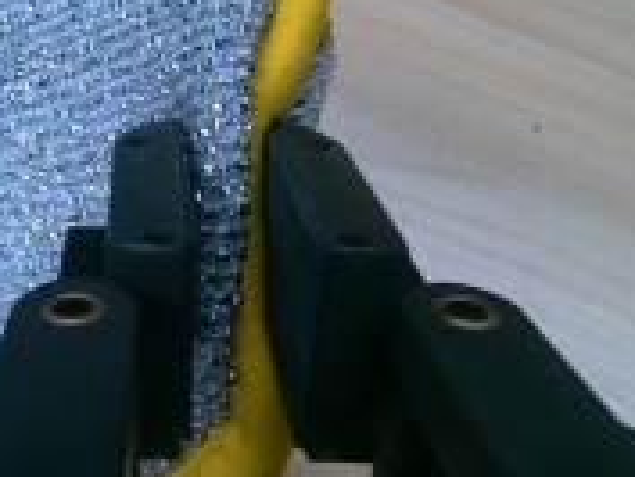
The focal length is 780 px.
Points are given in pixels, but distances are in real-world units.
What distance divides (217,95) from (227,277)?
0.86 inches

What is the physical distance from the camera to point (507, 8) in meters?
0.275

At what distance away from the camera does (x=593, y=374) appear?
23.3 cm

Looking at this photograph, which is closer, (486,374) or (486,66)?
(486,374)

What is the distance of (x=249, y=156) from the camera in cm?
9.4

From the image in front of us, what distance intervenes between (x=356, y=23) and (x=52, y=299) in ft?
0.732

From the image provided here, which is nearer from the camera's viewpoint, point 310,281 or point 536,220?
point 310,281

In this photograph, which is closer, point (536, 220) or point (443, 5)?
point (536, 220)

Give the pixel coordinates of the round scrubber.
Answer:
(8, 145)

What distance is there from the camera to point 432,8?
10.82 inches

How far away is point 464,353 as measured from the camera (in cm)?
6.9

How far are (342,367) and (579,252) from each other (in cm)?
18.0

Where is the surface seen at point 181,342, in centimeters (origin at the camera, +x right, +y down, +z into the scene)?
(-1.3, 1.0, 7.4)

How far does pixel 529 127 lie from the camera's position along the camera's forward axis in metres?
0.259

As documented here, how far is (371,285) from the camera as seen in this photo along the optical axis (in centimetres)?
7.6

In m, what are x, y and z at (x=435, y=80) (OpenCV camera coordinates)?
(0.038, -0.052, 0.265)

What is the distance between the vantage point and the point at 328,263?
0.247 feet

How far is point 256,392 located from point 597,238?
17.9 centimetres
